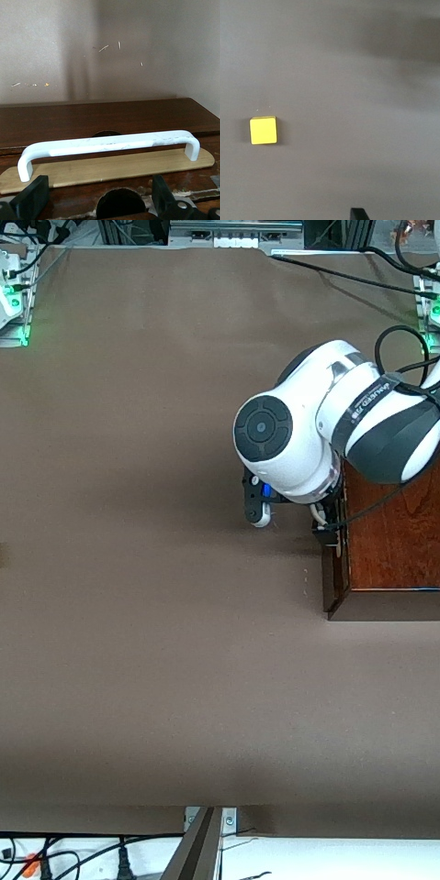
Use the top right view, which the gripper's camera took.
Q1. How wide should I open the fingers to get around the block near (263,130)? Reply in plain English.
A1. Just about 2.1 in.

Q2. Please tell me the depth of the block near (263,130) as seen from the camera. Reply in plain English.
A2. I'd estimate 21.1 in.

